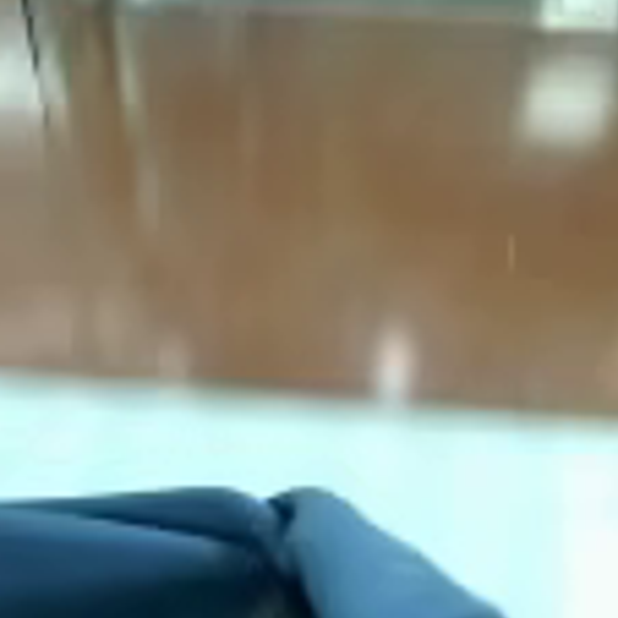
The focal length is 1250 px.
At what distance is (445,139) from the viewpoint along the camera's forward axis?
1.171 m

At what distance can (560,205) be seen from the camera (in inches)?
43.29

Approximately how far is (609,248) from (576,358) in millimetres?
135

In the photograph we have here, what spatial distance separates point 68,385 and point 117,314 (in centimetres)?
8.3

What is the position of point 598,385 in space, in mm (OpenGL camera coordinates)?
(221, -58, -948)

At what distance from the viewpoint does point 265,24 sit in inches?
51.90

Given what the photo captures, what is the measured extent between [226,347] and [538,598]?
31.8cm

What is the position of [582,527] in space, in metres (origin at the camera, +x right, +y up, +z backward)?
(0.188, -0.151, -0.853)

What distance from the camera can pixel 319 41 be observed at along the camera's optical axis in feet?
4.246

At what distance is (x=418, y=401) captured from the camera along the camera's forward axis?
36.99 inches

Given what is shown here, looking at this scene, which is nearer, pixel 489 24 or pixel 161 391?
pixel 161 391

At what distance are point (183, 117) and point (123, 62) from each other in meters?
0.114

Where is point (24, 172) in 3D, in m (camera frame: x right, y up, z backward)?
(-0.257, 0.124, -1.146)

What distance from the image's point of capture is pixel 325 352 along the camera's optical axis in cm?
97.8

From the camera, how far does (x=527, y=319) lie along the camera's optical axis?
1001mm

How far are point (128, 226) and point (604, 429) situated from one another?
1.445ft

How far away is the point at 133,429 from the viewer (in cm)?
92.3

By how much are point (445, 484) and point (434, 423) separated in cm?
5.6

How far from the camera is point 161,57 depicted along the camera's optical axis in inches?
50.33

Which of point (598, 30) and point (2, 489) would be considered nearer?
point (2, 489)
